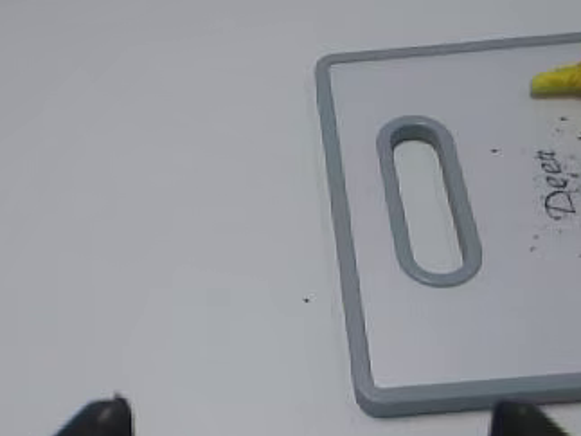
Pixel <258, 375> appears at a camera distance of 15 in.
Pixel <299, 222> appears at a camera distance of 17 in.
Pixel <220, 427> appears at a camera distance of 15 in.
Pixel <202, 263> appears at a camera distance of 17 in.
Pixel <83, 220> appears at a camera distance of 18 in.
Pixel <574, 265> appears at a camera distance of 16 in.
